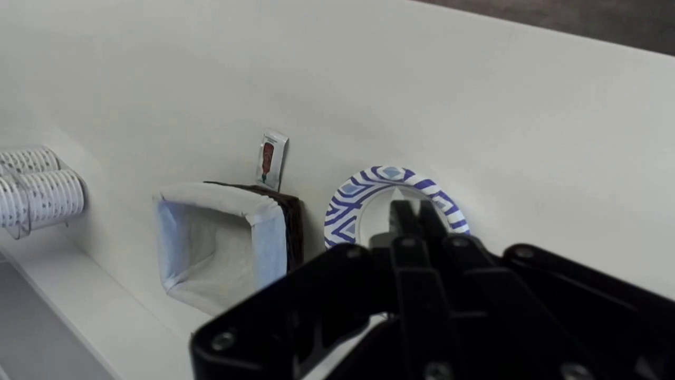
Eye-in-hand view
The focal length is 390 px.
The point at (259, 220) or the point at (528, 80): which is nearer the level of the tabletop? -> The point at (528, 80) is lower.
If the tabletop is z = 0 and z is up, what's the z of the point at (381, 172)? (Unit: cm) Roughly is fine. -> Its height is 4 centimetres.
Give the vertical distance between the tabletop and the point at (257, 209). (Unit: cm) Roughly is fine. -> Its height is 8 centimetres.
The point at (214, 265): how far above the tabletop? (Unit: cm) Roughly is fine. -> It's 3 centimetres up.
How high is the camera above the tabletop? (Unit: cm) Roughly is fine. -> The camera is at 34 centimetres.
